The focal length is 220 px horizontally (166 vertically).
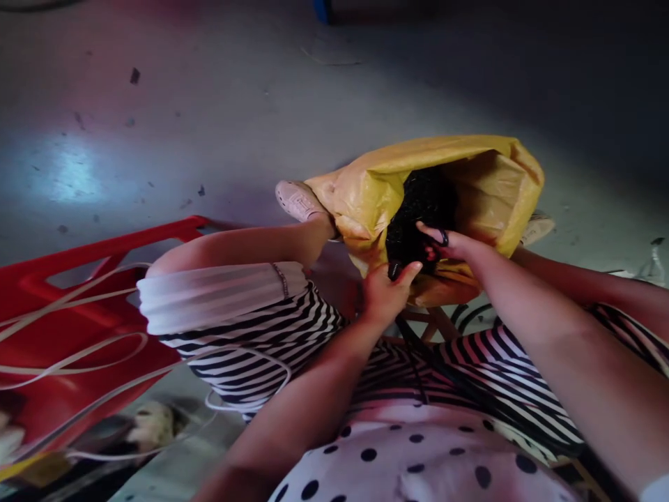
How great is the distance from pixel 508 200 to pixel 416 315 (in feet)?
1.61

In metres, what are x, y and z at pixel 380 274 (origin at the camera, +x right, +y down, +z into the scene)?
(0.072, 0.048, 0.334)

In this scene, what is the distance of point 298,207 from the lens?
620 millimetres

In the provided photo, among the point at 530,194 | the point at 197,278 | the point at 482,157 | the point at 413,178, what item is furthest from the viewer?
the point at 413,178

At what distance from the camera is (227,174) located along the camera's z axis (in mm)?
671

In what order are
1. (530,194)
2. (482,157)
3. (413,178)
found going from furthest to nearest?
(413,178) → (482,157) → (530,194)

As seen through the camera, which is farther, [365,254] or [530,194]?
[365,254]

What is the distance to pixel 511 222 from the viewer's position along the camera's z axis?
0.35 m

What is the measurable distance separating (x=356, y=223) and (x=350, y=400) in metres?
0.37

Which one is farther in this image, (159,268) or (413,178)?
(413,178)

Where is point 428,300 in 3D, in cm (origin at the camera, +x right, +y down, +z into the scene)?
(24.0, 16.5, 53.1)

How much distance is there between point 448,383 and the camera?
0.942 feet

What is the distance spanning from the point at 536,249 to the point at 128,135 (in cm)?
127.5

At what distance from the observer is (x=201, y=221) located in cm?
70.6

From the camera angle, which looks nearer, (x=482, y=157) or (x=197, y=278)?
(x=197, y=278)

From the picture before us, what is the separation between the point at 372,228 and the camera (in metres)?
0.43

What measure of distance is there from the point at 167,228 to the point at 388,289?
1.919 ft

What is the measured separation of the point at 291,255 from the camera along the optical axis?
325 mm

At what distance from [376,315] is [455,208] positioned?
1.413ft

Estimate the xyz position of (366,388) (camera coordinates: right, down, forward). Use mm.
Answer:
(44, 237, 288)

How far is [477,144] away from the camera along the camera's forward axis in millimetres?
326

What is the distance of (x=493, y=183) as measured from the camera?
381 mm

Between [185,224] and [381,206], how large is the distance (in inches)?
21.23
